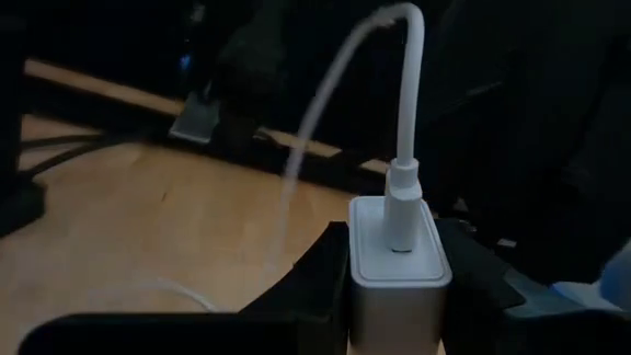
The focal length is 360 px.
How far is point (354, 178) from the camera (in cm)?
57.6
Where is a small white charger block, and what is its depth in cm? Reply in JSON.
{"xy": [400, 278], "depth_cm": 8.0}
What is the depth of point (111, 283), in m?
0.253
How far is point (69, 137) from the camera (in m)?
0.385
